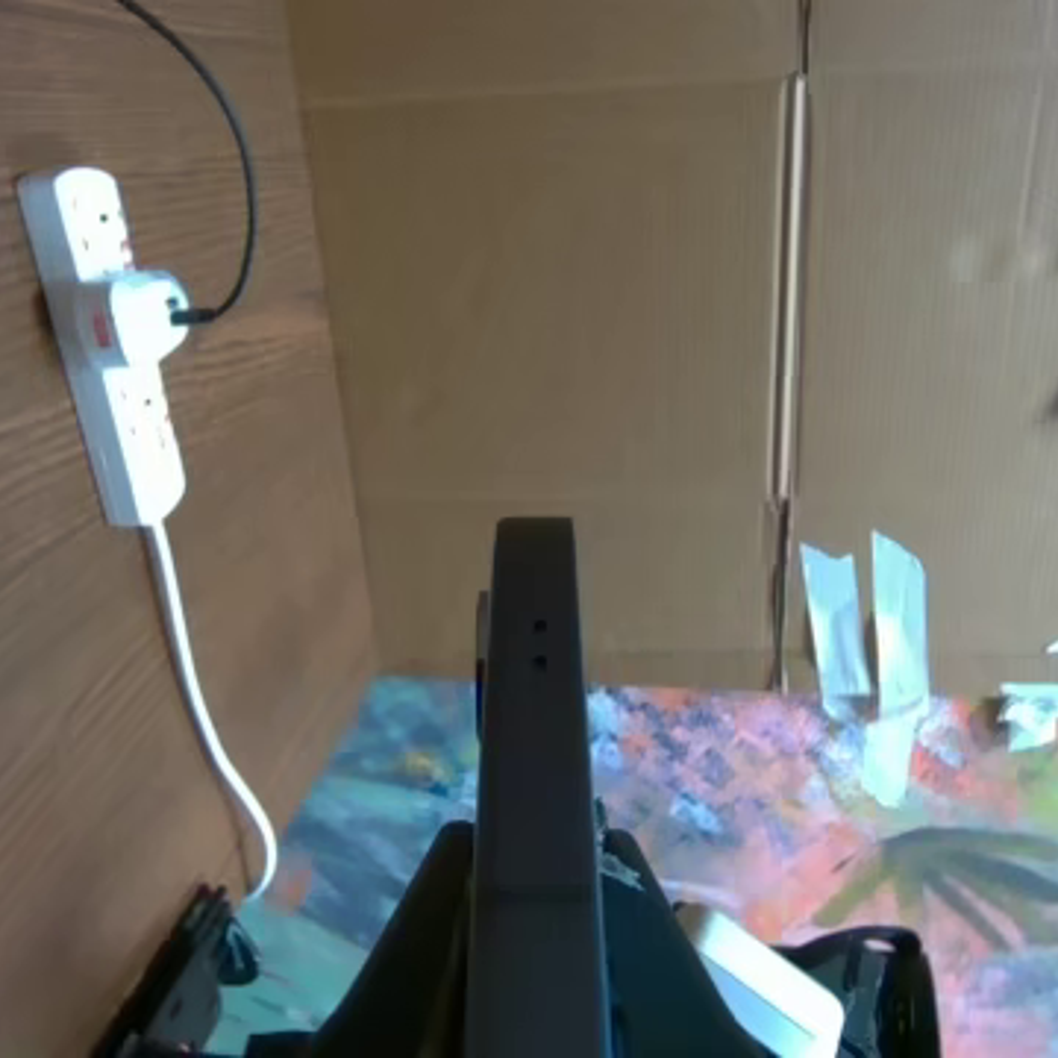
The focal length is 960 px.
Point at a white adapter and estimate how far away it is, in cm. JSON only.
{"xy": [113, 304], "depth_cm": 51.3}
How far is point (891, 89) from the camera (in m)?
0.80
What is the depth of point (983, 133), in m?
0.80
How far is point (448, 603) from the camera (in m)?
1.05
